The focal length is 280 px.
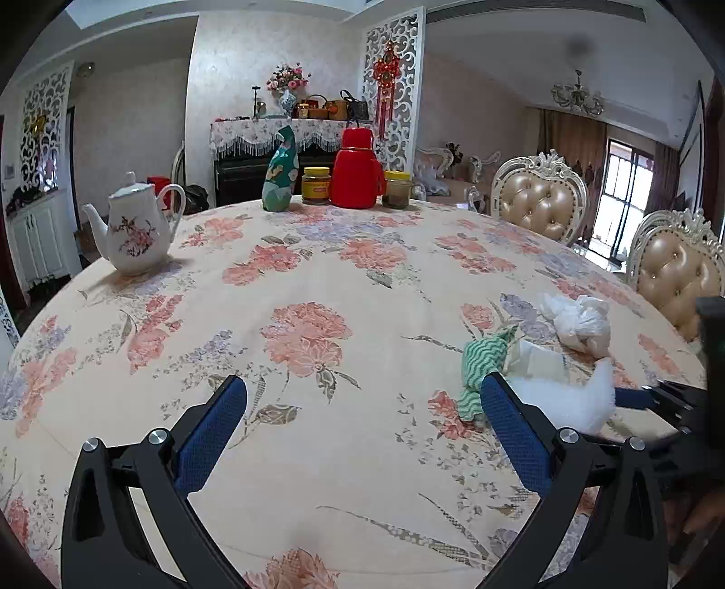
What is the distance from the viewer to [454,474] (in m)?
0.153

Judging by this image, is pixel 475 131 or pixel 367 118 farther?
pixel 475 131

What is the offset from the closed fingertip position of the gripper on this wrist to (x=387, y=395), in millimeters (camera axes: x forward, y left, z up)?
(84, -18, -42)

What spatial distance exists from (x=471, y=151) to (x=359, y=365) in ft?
14.573

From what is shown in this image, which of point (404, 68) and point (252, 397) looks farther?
point (404, 68)

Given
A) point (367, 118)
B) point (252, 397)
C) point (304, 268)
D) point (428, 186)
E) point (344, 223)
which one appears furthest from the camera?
point (428, 186)

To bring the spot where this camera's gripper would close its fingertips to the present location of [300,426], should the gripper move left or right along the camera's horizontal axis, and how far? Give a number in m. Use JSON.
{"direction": "left", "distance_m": 0.046}

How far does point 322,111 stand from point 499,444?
2760 millimetres

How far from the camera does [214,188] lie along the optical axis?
6.691 feet

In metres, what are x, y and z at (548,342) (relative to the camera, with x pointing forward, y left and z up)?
(0.287, -0.224, -0.052)

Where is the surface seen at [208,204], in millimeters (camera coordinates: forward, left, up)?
(1995, 1327, 804)

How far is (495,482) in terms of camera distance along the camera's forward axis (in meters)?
0.144

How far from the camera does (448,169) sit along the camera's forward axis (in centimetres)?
334.7

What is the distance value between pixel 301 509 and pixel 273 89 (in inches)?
112.44

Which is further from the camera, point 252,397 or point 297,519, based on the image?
point 252,397

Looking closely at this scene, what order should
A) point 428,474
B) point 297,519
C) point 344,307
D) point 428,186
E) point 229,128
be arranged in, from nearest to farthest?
1. point 297,519
2. point 428,474
3. point 344,307
4. point 229,128
5. point 428,186

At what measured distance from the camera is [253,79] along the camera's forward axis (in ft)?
5.933

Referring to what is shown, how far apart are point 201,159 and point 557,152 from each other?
572.8 cm

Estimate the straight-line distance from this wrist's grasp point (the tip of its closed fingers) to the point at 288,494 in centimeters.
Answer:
9.5

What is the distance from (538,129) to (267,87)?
5045 mm

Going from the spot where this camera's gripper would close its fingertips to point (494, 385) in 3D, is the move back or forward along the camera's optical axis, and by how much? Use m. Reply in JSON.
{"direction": "back", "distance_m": 0.030}

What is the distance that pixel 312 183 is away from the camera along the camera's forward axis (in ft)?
2.468

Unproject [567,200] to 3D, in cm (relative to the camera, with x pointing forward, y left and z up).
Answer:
(97.5, -93.1, 45.8)

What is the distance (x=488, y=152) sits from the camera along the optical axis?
3854 mm

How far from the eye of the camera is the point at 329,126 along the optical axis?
2197 mm

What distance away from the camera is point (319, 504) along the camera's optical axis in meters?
0.132

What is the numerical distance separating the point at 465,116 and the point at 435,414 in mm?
4416
